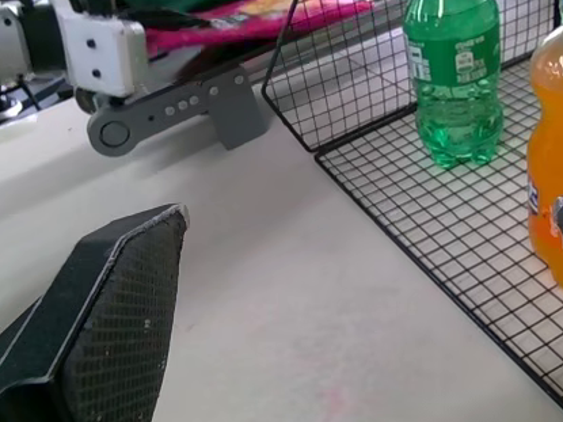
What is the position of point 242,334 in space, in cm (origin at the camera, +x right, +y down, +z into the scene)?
(-2.2, 7.0, 31.0)

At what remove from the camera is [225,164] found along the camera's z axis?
1.535 ft

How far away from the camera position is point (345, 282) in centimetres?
31.8

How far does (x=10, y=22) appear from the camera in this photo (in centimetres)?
35.9

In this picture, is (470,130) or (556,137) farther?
(470,130)

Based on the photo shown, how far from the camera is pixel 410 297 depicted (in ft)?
0.973

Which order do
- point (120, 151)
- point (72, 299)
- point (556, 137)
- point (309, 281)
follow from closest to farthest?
point (72, 299) < point (556, 137) < point (309, 281) < point (120, 151)

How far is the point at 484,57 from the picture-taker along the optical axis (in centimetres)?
33.3

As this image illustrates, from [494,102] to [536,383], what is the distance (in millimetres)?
195

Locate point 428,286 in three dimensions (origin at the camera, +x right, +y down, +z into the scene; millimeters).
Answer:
(83, 43, 299)

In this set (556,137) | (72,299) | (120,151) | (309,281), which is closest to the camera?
(72,299)

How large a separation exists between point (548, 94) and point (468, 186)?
0.136 metres

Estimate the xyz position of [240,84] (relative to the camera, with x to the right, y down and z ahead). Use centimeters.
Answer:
(-3.5, -11.1, 46.9)

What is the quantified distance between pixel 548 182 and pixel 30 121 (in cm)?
66.6

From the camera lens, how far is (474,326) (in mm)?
269

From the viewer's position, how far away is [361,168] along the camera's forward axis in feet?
1.336

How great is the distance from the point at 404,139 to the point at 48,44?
0.884 feet

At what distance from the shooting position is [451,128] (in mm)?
363

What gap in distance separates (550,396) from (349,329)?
0.104 metres

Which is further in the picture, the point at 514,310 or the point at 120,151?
the point at 120,151

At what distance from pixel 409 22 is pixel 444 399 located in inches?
9.16

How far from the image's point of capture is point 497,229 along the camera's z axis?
0.318 m

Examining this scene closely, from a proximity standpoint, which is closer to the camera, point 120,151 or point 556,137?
point 556,137
